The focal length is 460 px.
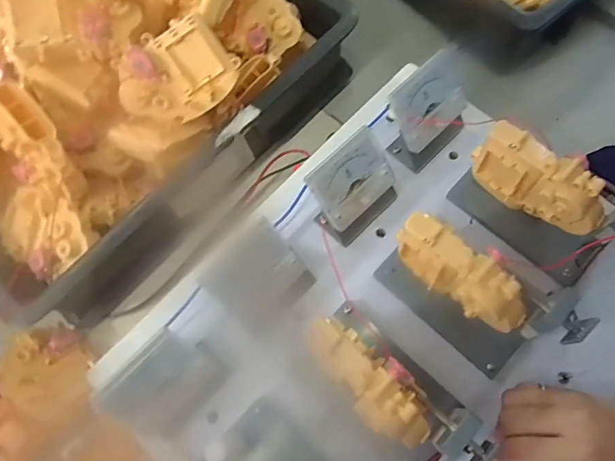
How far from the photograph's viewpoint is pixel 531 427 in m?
0.285

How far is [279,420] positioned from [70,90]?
0.320 m

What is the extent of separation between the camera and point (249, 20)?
447 mm

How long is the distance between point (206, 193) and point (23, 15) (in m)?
0.205

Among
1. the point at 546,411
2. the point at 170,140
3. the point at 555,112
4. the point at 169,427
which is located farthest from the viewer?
the point at 555,112

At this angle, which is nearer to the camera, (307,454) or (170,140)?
(307,454)

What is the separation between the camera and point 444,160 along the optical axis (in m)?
0.406

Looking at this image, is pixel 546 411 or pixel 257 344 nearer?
pixel 546 411

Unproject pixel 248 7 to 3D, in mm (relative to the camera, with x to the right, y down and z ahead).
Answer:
(-56, -214, 446)

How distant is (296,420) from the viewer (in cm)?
35.0

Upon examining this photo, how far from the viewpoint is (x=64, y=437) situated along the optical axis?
1.265ft

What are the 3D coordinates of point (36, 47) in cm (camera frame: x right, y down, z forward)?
(-20.8, -14.1, 36.9)

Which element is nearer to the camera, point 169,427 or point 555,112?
point 169,427

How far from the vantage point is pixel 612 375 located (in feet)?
1.079

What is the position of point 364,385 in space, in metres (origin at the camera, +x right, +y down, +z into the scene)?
(0.035, 0.093, 0.272)

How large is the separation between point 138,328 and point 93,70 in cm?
22.3

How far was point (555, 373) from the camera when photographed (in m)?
0.333

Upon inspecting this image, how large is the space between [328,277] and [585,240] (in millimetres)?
202

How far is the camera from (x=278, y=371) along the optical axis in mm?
361

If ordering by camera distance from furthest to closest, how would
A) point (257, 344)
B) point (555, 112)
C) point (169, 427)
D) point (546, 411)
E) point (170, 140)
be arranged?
point (555, 112) > point (170, 140) > point (257, 344) > point (169, 427) > point (546, 411)

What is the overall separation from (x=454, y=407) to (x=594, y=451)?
9.6 cm

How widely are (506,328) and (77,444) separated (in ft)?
1.144

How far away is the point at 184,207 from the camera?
0.478 meters
